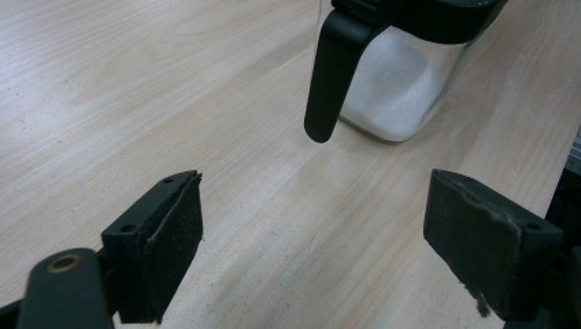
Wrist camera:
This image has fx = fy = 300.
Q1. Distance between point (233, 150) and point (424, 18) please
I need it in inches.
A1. 4.2

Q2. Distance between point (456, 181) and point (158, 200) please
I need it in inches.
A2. 3.2

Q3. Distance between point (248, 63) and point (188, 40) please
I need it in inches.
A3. 2.1

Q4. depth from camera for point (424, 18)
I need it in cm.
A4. 10.9

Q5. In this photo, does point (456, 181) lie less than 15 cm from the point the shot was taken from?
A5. yes

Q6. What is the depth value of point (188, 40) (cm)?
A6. 21.8

